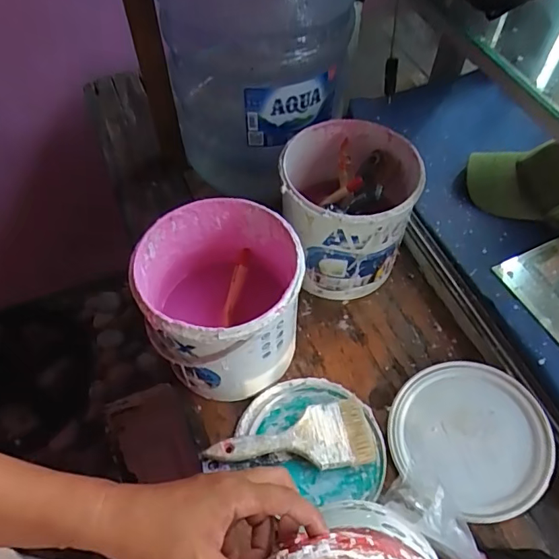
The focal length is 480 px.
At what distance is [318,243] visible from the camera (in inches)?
23.67

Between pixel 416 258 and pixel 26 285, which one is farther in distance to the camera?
pixel 26 285

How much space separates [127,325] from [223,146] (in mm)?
910

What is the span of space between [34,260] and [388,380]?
1419 millimetres

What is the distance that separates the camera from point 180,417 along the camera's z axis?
1.272m

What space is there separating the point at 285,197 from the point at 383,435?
31.9 centimetres

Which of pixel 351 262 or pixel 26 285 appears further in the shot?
pixel 26 285

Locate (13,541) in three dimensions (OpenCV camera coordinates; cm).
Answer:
(-18.0, 17.8, 32.4)

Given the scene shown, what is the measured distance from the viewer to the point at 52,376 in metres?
1.415

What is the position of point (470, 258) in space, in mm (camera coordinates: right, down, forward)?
(275, -31, 687)

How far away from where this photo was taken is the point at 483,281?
26.03 inches

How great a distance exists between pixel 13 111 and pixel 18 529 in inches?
45.50

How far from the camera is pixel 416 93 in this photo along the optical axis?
36.19 inches

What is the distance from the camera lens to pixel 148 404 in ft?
4.127

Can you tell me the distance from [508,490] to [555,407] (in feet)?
0.373

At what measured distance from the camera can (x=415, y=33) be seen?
3.224ft

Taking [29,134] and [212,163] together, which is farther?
[29,134]

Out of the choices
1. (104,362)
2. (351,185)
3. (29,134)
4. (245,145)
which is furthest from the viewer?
(104,362)

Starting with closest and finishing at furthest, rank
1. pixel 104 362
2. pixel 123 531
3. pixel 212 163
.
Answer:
1. pixel 123 531
2. pixel 212 163
3. pixel 104 362

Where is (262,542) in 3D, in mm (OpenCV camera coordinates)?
(-13, 200, 363)

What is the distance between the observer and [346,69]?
2.290 ft

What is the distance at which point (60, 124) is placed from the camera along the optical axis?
3.799 feet

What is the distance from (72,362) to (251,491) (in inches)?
48.76
